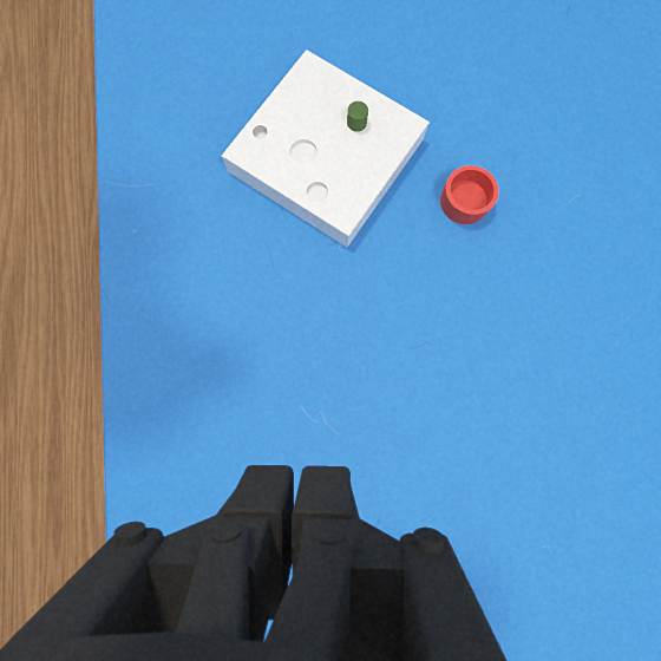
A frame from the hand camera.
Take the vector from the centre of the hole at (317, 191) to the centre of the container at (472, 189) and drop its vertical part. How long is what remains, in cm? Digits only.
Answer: 10
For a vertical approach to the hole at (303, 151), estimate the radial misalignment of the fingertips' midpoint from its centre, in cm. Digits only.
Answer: 18
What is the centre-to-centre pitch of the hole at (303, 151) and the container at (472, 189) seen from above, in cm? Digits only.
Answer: 11
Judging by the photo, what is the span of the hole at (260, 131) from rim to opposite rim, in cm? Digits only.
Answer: 1
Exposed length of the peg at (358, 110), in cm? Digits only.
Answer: 1
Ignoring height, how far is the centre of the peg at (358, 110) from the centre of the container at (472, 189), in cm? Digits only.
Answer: 8
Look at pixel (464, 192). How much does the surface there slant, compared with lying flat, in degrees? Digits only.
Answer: 0
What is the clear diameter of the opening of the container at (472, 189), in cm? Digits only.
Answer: 3
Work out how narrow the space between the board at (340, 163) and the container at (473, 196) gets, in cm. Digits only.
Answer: 3
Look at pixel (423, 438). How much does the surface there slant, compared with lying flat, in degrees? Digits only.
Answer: 0
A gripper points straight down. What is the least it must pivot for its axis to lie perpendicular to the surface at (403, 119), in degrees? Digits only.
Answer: 0
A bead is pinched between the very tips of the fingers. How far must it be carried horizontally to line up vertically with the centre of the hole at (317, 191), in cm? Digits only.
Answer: 16
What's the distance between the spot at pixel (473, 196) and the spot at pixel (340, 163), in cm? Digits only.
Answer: 9
